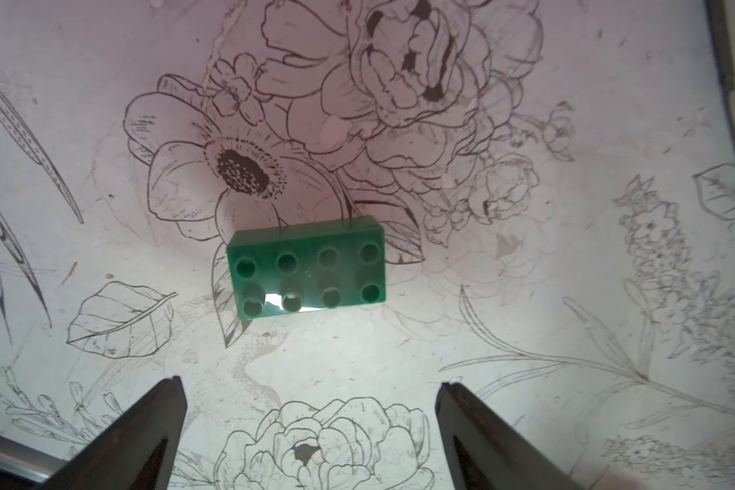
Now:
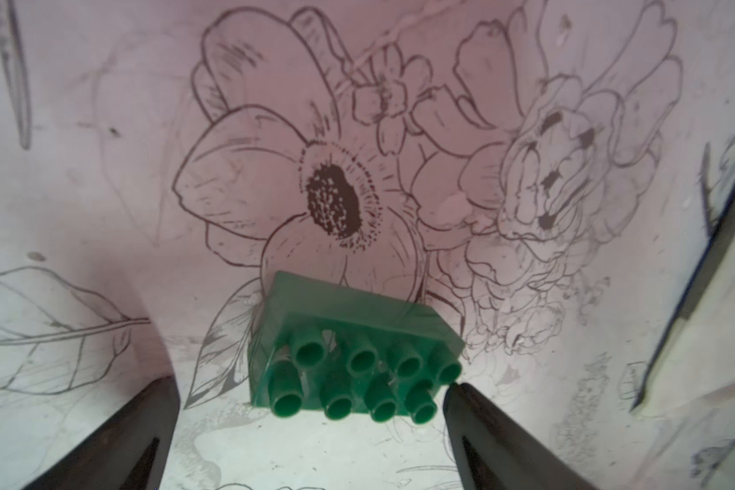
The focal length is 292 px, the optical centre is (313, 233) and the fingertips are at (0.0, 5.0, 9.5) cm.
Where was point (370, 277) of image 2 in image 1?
[299, 210]
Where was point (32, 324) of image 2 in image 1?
[124, 314]
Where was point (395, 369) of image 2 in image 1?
[318, 263]
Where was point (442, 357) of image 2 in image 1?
[357, 240]
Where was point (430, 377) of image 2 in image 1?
[359, 259]
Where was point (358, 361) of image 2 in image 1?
[282, 265]
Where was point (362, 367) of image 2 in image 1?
[288, 268]
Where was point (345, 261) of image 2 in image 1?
[273, 207]
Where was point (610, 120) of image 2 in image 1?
out of view
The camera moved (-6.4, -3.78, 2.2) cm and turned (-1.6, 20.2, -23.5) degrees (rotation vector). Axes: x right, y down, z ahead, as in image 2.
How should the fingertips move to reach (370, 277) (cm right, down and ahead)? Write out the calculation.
In image 1: (299, 210)
Lens distortion: small
With the camera's turn undone = (299, 210) rotated by (1.6, -20.2, 23.5) degrees = (206, 174)
Disparity in x = 206 - 370 = -164 px
Pixels from centre = 206 - 313 = -107 px
Depth = (focal length * move right - pixels from centre * move ahead) / disparity = (292 * (-6.4) - (-107) * 2.2) / (-164) = (-1868.8 - (-235.4)) / (-164) = -1633.4 / (-164) = 10.0 cm
Right of the camera = (x - centre x) * depth / focal length = (370 - 313) * 10.0 / 292 = 2.0 cm
Down from the camera = (y - centre y) * depth / focal length = (277 - 233) * 10.0 / 292 = 1.5 cm
Offset = (right, down, depth) - fingertips = (2.0, 1.5, 10.0) - (0.0, 5.0, 9.5) = (2.0, -3.5, 0.5) cm
Between the fingers? no
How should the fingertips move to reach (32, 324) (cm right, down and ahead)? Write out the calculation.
In image 1: (124, 314)
Lens distortion: small
With the camera's turn undone = (124, 314) rotated by (1.6, -20.2, 23.5) degrees = (-98, 195)
Disparity in x = -98 - 32 = -130 px
Pixels from centre = -98 - 313 = -411 px
Depth = (focal length * move right - pixels from centre * move ahead) / disparity = (292 * (-6.4) - (-411) * 2.2) / (-130) = (-1868.8 - (-904.2)) / (-130) = -964.6 / (-130) = 7.4 cm
Right of the camera = (x - centre x) * depth / focal length = (32 - 313) * 7.4 / 292 = -7.1 cm
Down from the camera = (y - centre y) * depth / focal length = (324 - 233) * 7.4 / 292 = 2.3 cm
Offset = (right, down, depth) - fingertips = (-7.1, 2.3, 7.4) - (0.0, 5.0, 9.5) = (-7.1, -2.7, -2.1) cm
Between the fingers? no
